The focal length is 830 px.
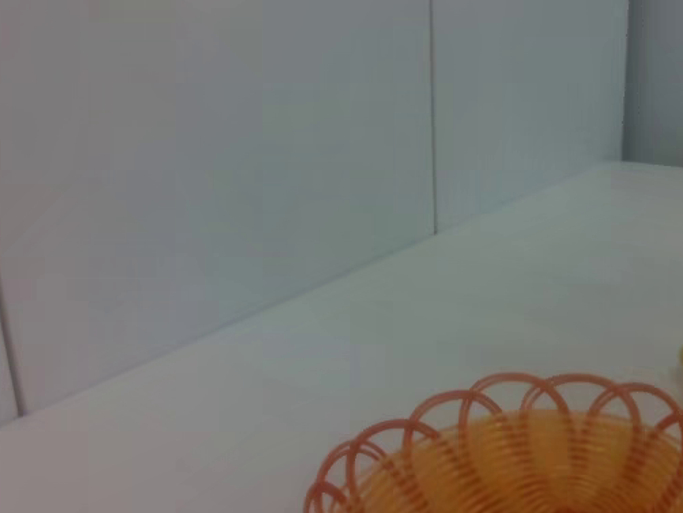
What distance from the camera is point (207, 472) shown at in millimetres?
401

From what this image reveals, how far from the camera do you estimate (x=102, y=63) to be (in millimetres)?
451

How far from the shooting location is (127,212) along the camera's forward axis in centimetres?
48.2

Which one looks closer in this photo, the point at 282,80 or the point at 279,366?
the point at 279,366

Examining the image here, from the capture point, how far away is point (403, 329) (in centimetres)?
54.3

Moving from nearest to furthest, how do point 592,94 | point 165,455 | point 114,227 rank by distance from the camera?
point 165,455 → point 114,227 → point 592,94

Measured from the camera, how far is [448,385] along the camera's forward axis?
0.468 meters

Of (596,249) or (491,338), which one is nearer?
(491,338)

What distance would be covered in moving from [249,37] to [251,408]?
0.763 ft

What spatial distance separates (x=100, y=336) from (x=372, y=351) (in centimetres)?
16.3

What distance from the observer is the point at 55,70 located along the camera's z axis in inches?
17.01

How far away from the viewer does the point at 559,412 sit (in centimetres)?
36.9

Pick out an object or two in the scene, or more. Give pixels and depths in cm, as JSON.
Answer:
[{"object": "tiled wall", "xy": [187, 113], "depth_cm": 49.9}]

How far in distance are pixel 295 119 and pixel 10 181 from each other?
20.5 centimetres

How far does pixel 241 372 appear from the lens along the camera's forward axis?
498 millimetres

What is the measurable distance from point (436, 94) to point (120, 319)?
32.7cm

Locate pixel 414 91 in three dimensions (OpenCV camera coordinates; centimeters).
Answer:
(5.8, -13.2, 65.9)

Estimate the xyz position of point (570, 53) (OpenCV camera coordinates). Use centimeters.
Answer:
(22.9, -20.3, 83.0)
